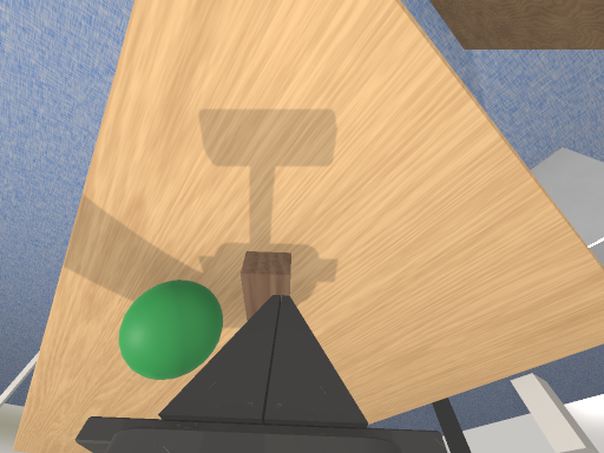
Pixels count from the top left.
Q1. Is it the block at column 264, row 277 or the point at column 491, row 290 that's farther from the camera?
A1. The point at column 491, row 290.

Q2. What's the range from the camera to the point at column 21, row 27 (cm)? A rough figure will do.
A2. 80 cm from the camera.

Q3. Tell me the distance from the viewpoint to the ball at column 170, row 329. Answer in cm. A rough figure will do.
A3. Roughly 16 cm.

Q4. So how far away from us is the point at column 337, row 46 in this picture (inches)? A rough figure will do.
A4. Roughly 4 in.

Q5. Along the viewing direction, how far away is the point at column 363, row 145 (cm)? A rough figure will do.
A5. I'd estimate 14 cm.

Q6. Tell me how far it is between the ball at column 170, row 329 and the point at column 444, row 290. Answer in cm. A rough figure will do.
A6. 22 cm or so.

